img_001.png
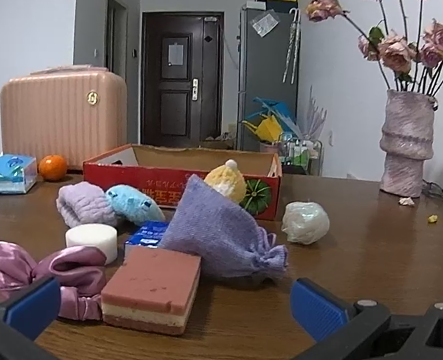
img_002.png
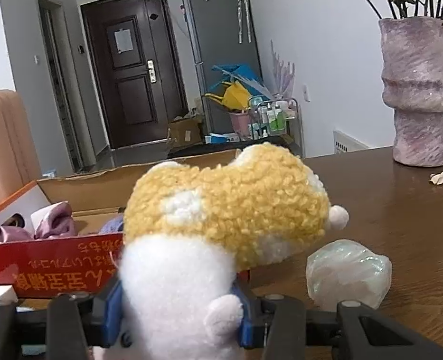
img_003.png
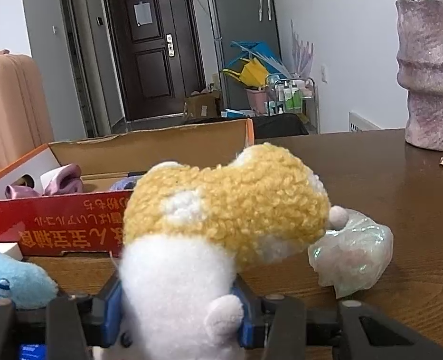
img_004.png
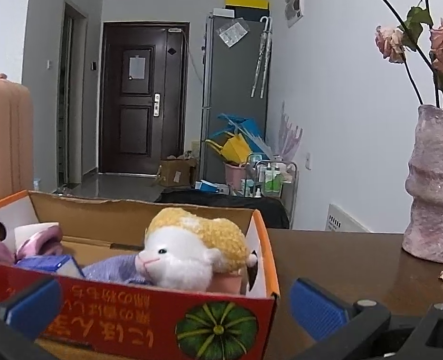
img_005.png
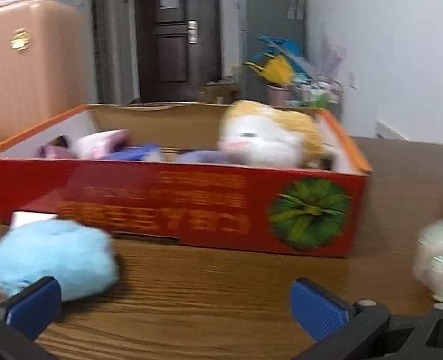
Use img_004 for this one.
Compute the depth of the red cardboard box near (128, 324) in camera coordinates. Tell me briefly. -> It's 0.238 m away.
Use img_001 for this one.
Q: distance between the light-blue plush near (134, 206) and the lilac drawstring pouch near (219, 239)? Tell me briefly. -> Estimated: 0.163 m.
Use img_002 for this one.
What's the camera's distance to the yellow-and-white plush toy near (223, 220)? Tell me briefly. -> Approximately 0.138 m.
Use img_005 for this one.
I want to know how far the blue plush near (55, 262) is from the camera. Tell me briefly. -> The depth is 0.192 m.
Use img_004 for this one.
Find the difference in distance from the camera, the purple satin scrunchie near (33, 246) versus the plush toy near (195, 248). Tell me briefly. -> The purple satin scrunchie near (33, 246) is 0.044 m farther back.
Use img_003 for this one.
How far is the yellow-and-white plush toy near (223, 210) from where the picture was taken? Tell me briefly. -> The camera is 0.139 m from the yellow-and-white plush toy near (223, 210).
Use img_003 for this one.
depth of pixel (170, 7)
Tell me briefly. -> Estimated at 4.290 m.
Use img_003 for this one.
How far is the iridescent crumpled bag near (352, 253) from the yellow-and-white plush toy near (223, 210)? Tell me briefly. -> approx 0.126 m
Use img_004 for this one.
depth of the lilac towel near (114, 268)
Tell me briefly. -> Its depth is about 0.302 m.
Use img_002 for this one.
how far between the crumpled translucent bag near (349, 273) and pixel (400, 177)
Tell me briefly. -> About 0.341 m apart.
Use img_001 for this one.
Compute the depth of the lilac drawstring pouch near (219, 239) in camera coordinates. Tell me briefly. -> 0.335 m.
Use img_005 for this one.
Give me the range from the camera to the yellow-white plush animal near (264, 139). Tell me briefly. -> Estimated at 0.270 m.
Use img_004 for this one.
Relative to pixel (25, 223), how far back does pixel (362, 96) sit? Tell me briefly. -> 0.826 m behind.
